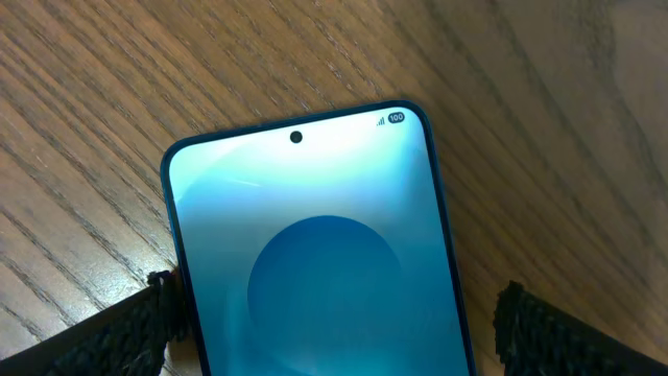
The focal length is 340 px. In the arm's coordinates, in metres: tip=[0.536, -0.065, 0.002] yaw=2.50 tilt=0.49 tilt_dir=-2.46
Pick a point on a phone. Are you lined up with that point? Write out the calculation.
Phone: pixel (305, 197)
Going straight down, the gripper lands at: (333, 308)
Gap right in the image ≈ -0.008 m
Gap up in the image ≈ 0.031 m
Image right, in the arm's axes = (cos(yaw), sin(yaw)) = (cos(2.50), sin(2.50)) = (-0.801, 0.598)
Image up, in the arm's axes = (-sin(yaw), cos(yaw)) = (-0.598, -0.801)
Move = gap right · image right + gap up · image up = -0.008 · (-0.801, 0.598) + 0.031 · (-0.598, -0.801) = (-0.012, -0.030) m
Goal = tip + move = (0.536, -0.065) + (-0.012, -0.030) = (0.524, -0.095) m
Distance to move = √((-0.012)² + (-0.030)²) = 0.032 m
Lined up (within 0.02 m)? 0.032 ≥ 0.02, so no
